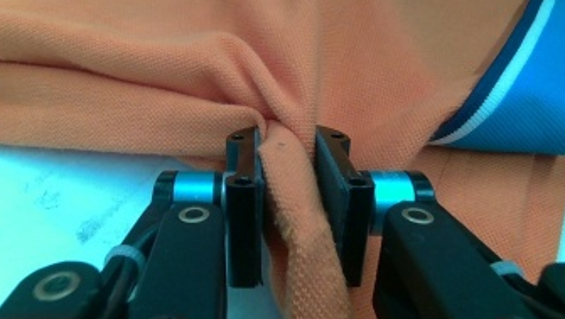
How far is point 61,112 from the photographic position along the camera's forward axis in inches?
4.08

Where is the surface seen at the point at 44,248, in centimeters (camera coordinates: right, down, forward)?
(-7.0, 2.6, 10.2)

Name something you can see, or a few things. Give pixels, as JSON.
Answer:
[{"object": "blue panel", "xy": [550, 80]}]

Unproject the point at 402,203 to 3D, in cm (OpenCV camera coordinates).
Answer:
(2.5, 0.9, 7.9)

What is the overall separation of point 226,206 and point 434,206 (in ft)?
0.142

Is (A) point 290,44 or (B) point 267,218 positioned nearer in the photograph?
(B) point 267,218

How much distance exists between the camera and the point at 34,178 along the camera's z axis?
0.113m

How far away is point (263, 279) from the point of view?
0.294 ft

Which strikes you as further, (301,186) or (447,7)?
(447,7)

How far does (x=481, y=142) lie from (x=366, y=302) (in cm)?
6.1

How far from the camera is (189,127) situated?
103 millimetres

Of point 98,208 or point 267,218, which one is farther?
point 98,208

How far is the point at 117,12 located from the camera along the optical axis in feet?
0.433

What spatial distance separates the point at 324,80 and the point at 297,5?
0.101 feet

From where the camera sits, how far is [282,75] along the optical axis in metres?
0.116

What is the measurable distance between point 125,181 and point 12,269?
41 millimetres

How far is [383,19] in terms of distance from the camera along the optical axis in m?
0.156

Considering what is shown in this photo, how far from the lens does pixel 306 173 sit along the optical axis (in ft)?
0.311
